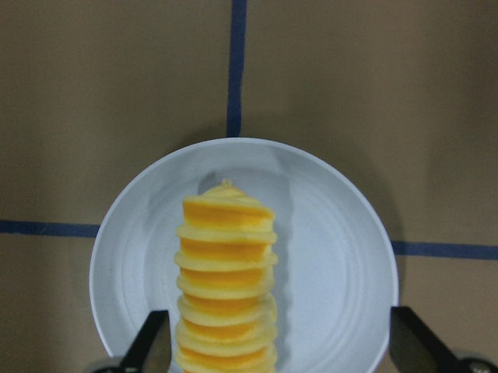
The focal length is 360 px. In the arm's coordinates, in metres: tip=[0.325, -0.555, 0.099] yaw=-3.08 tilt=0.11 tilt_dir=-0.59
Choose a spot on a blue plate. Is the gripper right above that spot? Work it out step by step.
Blue plate: pixel (342, 257)
Where the gripper would land: (279, 262)
Offset right in the picture ~ 0.043 m
Offset up in the picture ~ 0.003 m
Picture right, in the arm's axes = (cos(yaw), sin(yaw)) = (cos(-3.08), sin(-3.08)) = (-0.998, -0.062)
Picture up, in the arm's axes = (-sin(yaw), cos(yaw)) = (0.062, -0.998)
Move = offset right * picture right + offset up * picture up = 0.043 * (-0.998, -0.062) + 0.003 * (0.062, -0.998) = (-0.043, -0.006) m
Target = tip + move = (0.325, -0.555) + (-0.043, -0.006) = (0.282, -0.561) m
Distance to move = sqrt((-0.043)**2 + (-0.006)**2) = 0.043 m
Lined up (within 0.02 m)? 0.043 >= 0.02, so no
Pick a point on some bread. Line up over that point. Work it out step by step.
Bread: pixel (226, 272)
Where the gripper would land: (279, 262)
Offset right in the picture ~ -0.031 m
Offset up in the picture ~ 0.005 m, ignoring height (the point only appears below the landing spot because of the viewpoint)
Picture right, in the arm's axes = (cos(yaw), sin(yaw)) = (cos(-3.08), sin(-3.08)) = (-0.998, -0.062)
Picture up, in the arm's axes = (-sin(yaw), cos(yaw)) = (0.062, -0.998)
Move = offset right * picture right + offset up * picture up = -0.031 * (-0.998, -0.062) + 0.005 * (0.062, -0.998) = (0.031, -0.003) m
Target = tip + move = (0.325, -0.555) + (0.031, -0.003) = (0.356, -0.558) m
Distance to move = sqrt(0.031**2 + (-0.003)**2) = 0.031 m
Already lined up (within 0.02 m)? 0.031 >= 0.02, so no
